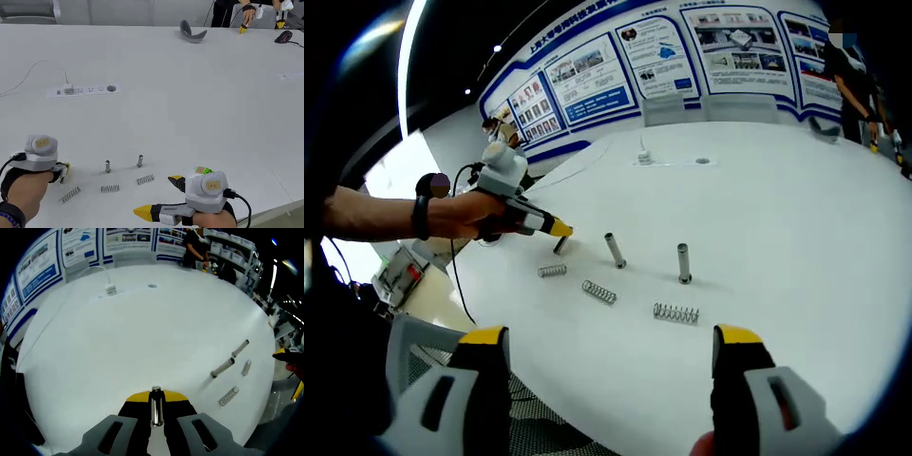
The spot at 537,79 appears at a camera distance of 86.4 inches.
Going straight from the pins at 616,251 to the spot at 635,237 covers 2.8 inches.
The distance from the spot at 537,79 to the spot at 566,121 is 35.6 inches.
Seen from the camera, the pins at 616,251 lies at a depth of 10.8 inches.
